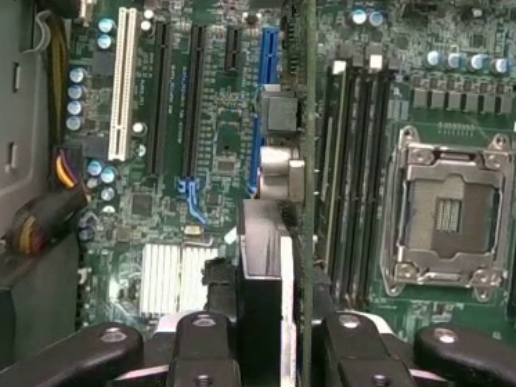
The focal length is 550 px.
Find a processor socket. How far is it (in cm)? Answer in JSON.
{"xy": [448, 192], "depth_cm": 32.1}
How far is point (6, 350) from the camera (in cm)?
21.0
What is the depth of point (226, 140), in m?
0.318
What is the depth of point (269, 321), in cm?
11.4
